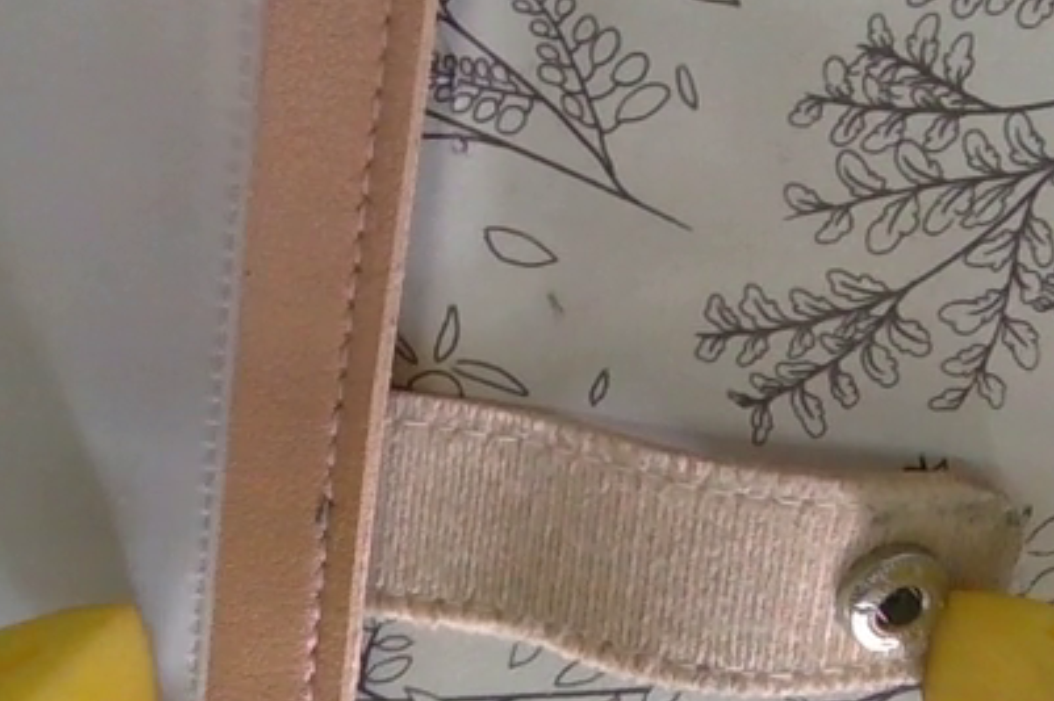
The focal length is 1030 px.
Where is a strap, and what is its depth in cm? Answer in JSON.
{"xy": [668, 565], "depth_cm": 9.3}
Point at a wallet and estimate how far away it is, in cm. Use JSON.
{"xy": [51, 143], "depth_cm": 8.7}
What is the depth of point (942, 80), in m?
0.09
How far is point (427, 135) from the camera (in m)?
0.09
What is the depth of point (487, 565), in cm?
9.6
